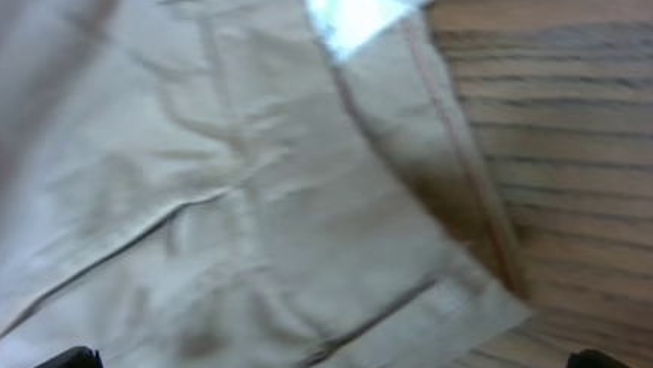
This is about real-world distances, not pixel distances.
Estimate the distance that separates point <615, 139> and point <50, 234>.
approx. 257 mm
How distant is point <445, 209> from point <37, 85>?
approx. 213 mm
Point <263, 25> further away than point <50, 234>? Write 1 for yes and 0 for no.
0
